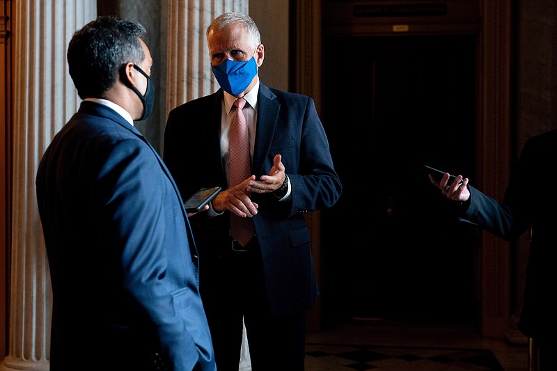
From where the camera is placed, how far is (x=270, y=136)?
2.57 metres

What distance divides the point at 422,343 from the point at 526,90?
2348 mm

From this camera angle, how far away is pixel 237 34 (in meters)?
2.55

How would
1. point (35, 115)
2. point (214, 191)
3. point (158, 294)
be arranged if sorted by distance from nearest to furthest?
point (158, 294) < point (214, 191) < point (35, 115)

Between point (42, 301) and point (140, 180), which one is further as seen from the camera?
point (42, 301)

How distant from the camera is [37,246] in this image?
3.74 metres

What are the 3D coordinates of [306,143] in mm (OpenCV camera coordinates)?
(110, -167, 2652)

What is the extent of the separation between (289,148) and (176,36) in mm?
1473

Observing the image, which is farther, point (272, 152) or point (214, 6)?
point (214, 6)

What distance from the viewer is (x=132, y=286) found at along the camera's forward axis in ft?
5.08

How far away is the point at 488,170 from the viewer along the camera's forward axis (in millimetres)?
5973

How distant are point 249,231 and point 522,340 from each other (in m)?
3.97

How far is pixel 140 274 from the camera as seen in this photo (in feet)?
5.10

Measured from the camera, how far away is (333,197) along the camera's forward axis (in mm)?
2652

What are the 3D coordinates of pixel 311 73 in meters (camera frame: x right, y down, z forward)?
(0.31, -1.04, 6.16)

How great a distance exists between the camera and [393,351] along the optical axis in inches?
215

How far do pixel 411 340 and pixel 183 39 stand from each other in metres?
3.46

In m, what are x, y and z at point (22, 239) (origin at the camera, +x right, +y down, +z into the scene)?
(-1.45, 0.31, 3.75)

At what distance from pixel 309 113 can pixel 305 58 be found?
3.58m

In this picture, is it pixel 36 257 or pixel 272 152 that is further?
pixel 36 257

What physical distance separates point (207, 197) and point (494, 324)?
460 cm

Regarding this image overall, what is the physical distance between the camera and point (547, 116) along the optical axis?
562 centimetres

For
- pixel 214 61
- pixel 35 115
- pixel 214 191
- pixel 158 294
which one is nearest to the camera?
pixel 158 294
